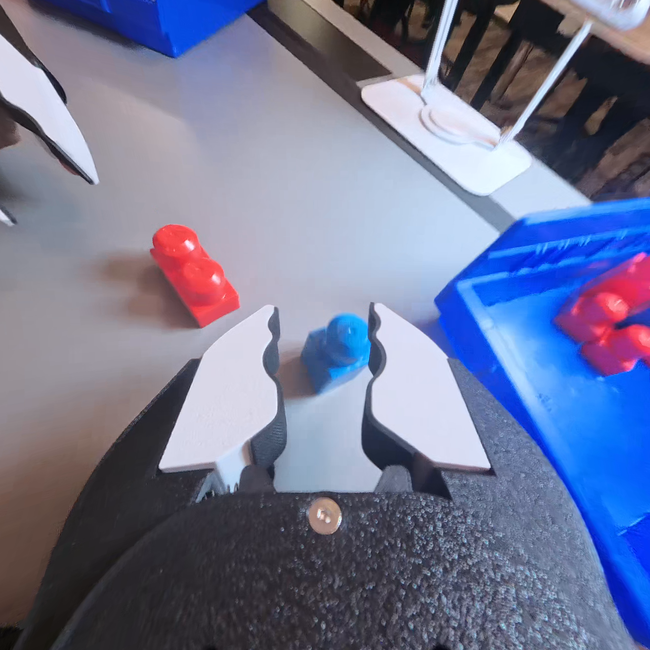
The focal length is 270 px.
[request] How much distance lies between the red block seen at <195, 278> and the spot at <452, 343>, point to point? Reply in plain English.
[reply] The distance is about 19.5 centimetres.
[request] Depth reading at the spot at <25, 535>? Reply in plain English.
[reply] Close to 13.2 centimetres.
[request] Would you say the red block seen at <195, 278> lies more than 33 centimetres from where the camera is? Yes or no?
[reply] No.
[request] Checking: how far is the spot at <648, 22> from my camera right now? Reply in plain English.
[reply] Somewhere near 20.7 centimetres.
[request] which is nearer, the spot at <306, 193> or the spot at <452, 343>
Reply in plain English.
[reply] The spot at <452, 343> is in front.
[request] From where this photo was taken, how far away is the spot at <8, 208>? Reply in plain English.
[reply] Depth: 20.1 centimetres.
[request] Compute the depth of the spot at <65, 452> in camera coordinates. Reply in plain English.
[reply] 14.8 centimetres from the camera.
